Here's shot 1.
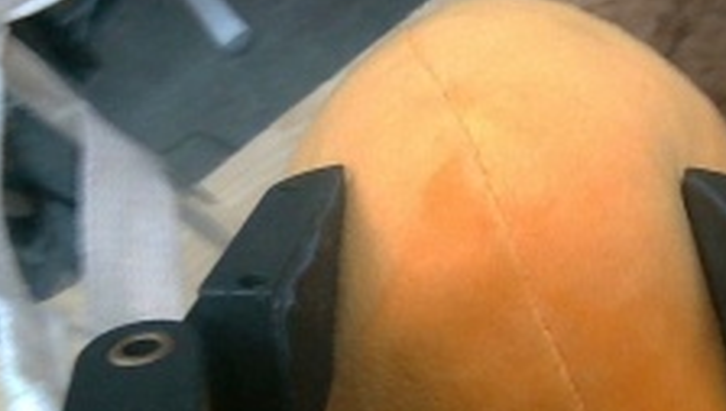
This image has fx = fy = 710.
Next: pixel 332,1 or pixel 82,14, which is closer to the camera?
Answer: Pixel 332,1
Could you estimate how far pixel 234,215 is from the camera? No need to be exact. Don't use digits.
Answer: Forty-one centimetres
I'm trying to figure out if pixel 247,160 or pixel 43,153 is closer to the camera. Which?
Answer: Pixel 247,160
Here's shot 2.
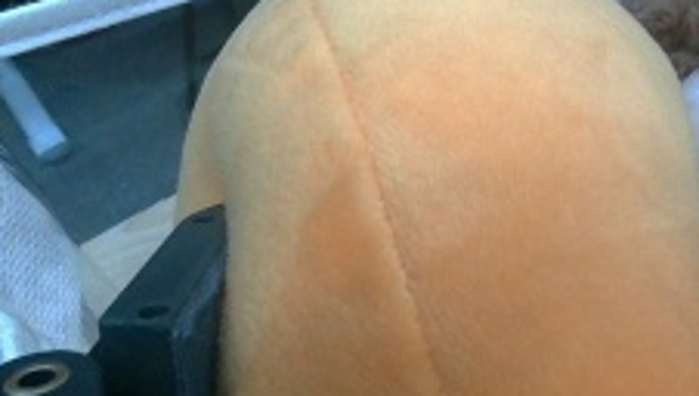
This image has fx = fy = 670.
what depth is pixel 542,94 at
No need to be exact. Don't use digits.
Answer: Eight centimetres
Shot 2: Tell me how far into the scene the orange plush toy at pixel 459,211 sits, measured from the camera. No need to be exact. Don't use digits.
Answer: Seven centimetres
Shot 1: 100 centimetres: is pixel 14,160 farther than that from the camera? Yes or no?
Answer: Yes
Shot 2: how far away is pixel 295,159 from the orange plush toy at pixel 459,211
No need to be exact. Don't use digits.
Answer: Two centimetres
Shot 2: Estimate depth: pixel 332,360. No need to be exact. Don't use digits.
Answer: Seven centimetres
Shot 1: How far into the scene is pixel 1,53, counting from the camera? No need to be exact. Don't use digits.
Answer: Sixteen centimetres
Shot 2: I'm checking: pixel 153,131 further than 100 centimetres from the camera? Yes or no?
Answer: Yes
